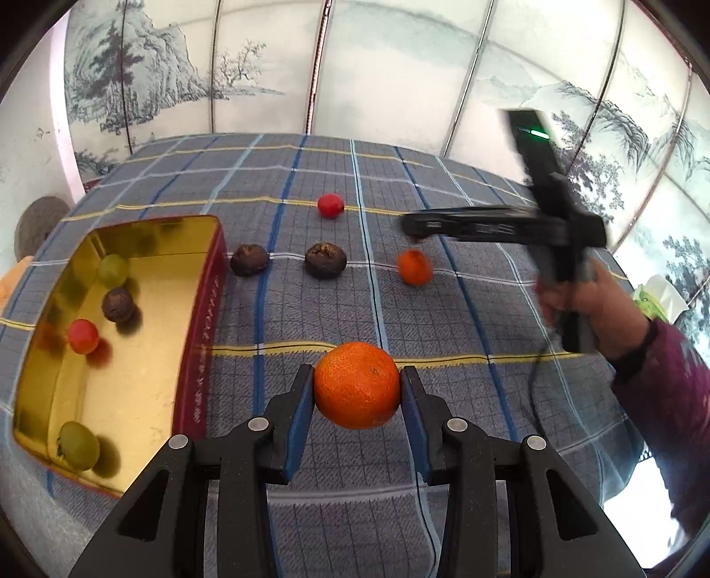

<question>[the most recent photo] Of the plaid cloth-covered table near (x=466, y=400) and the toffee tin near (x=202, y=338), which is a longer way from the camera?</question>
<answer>plaid cloth-covered table</answer>
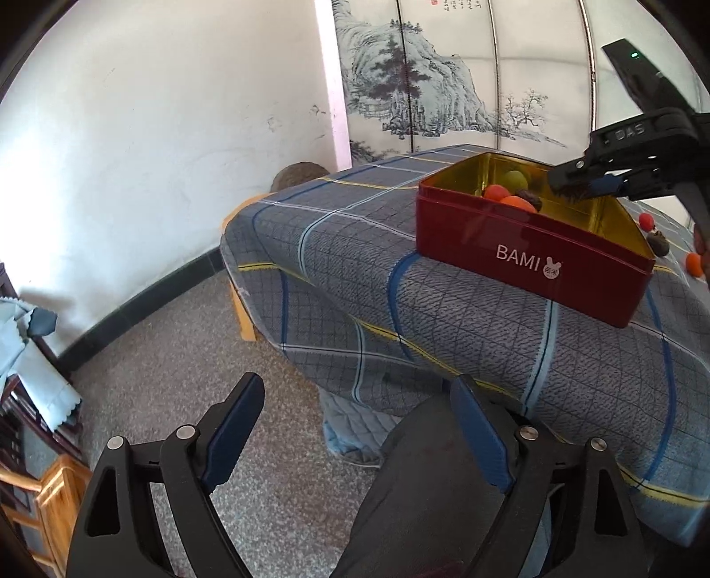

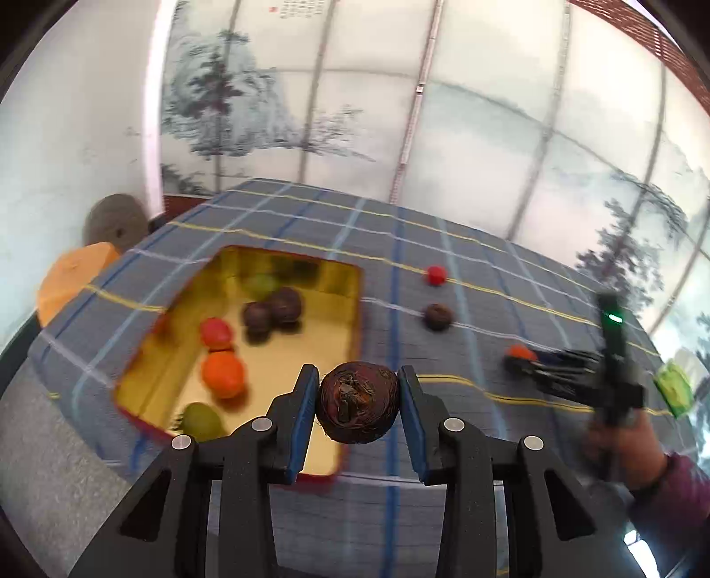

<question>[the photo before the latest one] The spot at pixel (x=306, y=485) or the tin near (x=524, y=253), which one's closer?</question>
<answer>tin near (x=524, y=253)</answer>
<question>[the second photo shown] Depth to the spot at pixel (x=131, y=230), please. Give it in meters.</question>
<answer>1.014</answer>
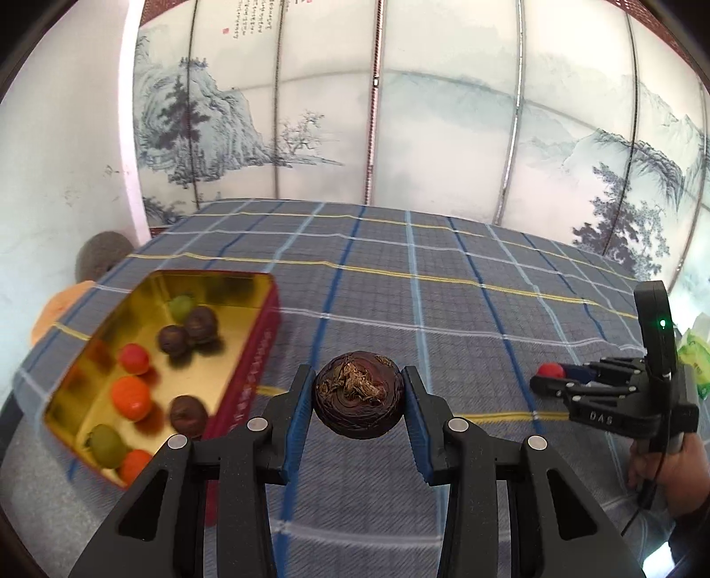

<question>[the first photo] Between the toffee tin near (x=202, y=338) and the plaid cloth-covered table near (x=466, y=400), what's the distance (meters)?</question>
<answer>0.210</answer>
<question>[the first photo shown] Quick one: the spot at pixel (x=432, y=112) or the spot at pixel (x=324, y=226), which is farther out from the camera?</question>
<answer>spot at pixel (x=432, y=112)</answer>
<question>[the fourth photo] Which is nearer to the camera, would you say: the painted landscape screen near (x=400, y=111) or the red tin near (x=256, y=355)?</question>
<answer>red tin</answer>
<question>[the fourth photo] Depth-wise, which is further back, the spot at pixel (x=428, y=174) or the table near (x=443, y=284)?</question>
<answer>spot at pixel (x=428, y=174)</answer>
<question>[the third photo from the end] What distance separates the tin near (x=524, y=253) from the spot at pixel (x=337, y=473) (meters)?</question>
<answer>0.696</answer>
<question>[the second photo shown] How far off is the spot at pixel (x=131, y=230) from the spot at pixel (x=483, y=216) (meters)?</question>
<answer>1.535</answer>
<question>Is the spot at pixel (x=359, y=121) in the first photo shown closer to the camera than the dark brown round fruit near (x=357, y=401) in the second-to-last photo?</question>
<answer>no</answer>
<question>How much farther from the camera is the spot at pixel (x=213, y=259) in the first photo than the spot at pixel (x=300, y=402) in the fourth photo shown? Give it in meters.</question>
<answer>0.111</answer>
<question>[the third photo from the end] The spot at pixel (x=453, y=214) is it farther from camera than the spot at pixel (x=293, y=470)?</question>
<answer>no</answer>
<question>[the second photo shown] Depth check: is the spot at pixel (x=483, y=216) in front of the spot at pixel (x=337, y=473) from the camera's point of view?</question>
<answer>yes</answer>
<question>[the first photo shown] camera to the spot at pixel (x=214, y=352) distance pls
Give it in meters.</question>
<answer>0.192</answer>
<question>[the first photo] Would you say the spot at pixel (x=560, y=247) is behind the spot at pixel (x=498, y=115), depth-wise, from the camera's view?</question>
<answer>no</answer>
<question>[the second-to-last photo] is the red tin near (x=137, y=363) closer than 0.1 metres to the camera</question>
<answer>no</answer>
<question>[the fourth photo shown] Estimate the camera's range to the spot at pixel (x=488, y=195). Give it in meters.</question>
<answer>0.860</answer>
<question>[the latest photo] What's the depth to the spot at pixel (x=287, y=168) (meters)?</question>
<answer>1.078</answer>
